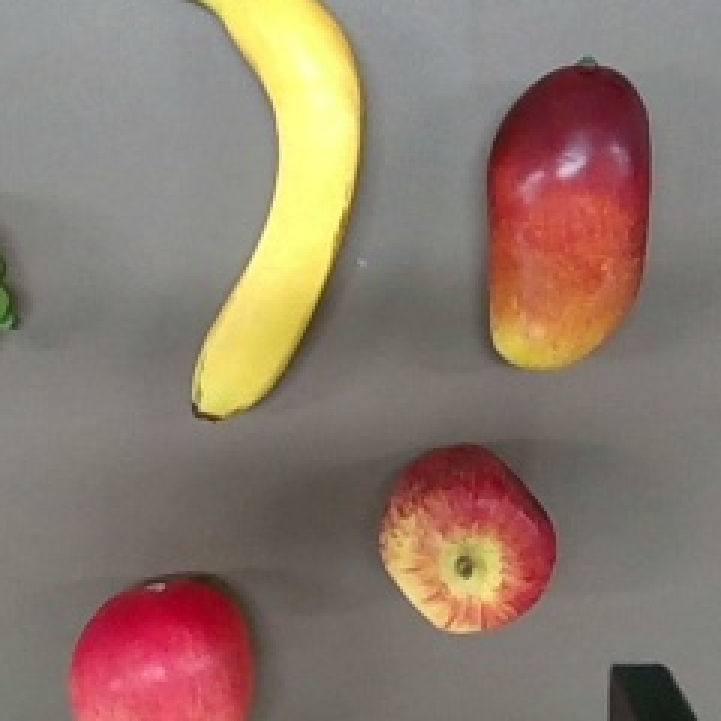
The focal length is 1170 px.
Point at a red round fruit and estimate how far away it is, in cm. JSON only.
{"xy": [166, 662], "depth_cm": 46.4}
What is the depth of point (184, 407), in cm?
50.8
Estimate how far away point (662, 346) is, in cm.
49.6
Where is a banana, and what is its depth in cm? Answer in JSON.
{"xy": [286, 34], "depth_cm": 44.9}
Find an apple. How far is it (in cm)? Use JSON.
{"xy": [467, 542], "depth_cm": 45.1}
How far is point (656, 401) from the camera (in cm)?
50.0
